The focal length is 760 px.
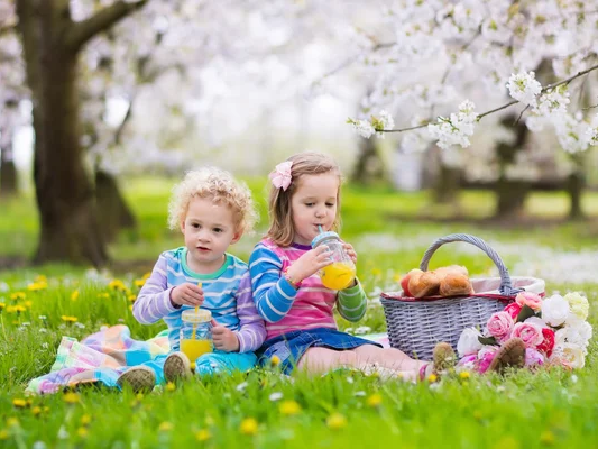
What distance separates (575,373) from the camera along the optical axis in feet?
10.8

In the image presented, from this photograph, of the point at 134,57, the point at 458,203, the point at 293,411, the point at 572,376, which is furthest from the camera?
the point at 458,203

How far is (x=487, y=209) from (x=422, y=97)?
14.2m

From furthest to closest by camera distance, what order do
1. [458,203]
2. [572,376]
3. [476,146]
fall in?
1. [458,203]
2. [476,146]
3. [572,376]

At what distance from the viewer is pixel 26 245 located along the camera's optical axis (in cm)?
1262

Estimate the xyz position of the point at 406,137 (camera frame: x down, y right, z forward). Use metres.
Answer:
(-0.57, 0.71, 5.05)

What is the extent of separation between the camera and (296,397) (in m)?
2.82

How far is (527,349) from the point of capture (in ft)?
11.2

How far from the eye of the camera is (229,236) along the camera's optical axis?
378cm

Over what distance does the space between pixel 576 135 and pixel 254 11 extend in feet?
24.0

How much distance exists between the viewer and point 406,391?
282 centimetres

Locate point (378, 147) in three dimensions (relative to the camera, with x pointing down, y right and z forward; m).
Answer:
(-2.69, 2.79, 26.83)

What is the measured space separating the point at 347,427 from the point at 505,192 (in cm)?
1553

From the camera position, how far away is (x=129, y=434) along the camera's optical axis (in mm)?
2349

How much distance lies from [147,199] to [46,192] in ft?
31.9

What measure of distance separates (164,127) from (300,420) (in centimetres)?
1239

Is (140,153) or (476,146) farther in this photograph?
(476,146)

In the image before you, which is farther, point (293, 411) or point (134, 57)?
point (134, 57)

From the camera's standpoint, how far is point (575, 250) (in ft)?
34.3

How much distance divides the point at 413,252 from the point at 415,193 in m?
15.2

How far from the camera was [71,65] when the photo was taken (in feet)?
29.0

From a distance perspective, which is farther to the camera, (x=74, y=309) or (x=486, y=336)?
(x=74, y=309)

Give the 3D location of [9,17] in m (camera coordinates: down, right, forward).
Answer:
(-3.34, -4.67, 12.29)
